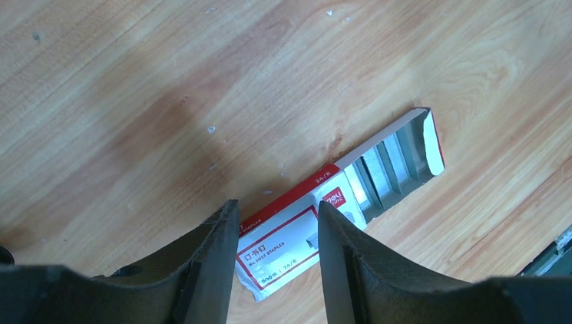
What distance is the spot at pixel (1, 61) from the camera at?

From where the picture was taken, the spot at pixel (1, 61) is about 0.104 meters away.

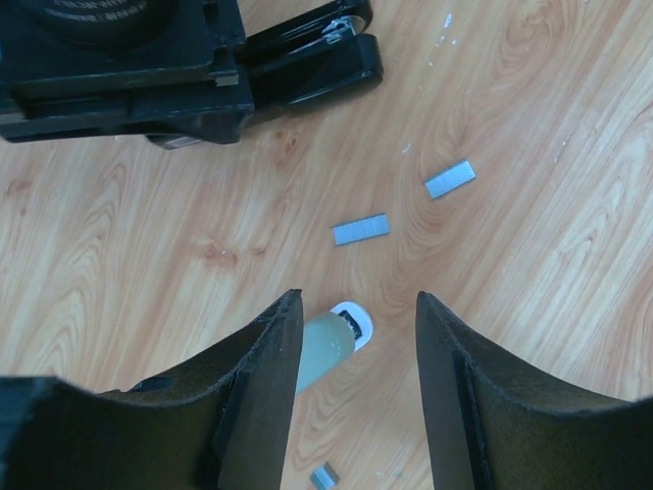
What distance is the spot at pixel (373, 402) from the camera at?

From where the picture was taken, the spot at pixel (373, 402) is about 0.278 meters away.

